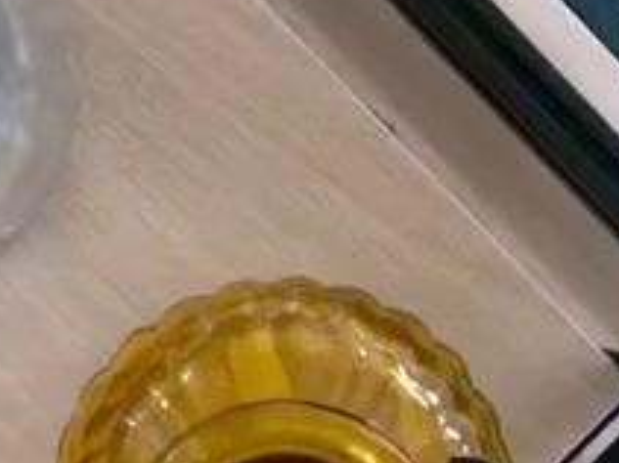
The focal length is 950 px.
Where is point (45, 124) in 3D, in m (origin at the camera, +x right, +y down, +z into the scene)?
(-0.052, -0.021, 0.191)

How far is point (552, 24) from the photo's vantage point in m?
0.343

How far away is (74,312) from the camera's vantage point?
0.192m

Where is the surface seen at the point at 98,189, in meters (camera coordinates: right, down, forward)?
(-0.042, -0.008, 0.193)

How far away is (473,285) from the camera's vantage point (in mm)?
196

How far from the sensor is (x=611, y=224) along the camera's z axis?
346mm

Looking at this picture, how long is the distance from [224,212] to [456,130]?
17.1 centimetres

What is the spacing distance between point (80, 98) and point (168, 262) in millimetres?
37

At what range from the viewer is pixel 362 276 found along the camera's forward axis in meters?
0.195

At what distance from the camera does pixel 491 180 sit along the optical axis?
34.7 centimetres

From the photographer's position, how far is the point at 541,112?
33.6 cm

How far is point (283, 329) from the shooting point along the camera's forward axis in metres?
0.118

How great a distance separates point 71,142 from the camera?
193 mm

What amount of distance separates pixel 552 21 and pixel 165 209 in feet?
0.657

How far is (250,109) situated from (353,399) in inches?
3.78

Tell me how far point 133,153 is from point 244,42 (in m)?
0.032

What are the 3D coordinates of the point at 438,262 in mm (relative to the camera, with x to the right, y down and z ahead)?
(26, 7, 196)
